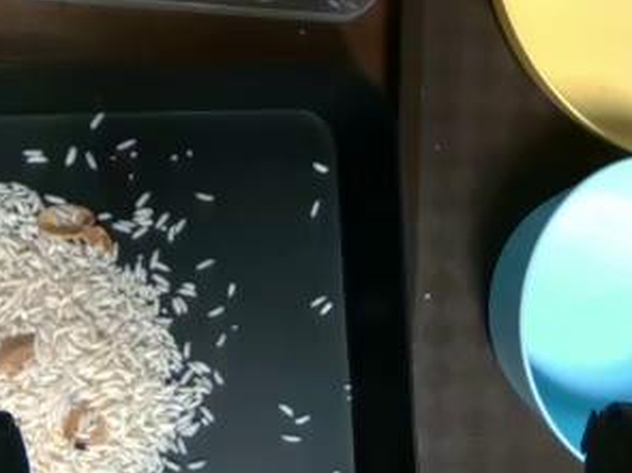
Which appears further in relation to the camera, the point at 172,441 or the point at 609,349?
the point at 609,349

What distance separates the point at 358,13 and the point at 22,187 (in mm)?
142

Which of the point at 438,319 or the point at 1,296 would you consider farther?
the point at 438,319

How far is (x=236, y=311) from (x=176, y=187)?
5.1cm

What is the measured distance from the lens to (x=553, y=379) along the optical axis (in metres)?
0.29

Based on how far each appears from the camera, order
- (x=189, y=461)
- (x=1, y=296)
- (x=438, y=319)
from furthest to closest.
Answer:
(x=438, y=319)
(x=189, y=461)
(x=1, y=296)

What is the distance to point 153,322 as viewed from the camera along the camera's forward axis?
0.828 feet

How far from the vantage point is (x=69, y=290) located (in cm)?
24.1

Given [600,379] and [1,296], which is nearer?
[1,296]

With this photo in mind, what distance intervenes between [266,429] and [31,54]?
16.2cm

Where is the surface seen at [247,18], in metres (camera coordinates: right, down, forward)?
(-0.026, -0.084, 0.263)

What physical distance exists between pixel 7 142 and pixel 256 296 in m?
0.10

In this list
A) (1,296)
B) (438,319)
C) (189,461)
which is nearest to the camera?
(1,296)

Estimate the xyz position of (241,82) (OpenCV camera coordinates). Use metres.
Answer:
(-0.027, -0.056, 0.248)

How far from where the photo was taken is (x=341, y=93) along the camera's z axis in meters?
0.25

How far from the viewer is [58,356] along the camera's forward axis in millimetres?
238

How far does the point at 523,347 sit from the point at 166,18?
176 millimetres

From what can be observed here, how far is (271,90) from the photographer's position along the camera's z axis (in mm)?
254

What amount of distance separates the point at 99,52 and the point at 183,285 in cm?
9.1

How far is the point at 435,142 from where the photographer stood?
283mm

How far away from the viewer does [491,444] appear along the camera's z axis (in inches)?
11.35

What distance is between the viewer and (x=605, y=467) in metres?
0.09

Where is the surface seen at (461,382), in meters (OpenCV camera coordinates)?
(0.058, 0.058, 0.285)
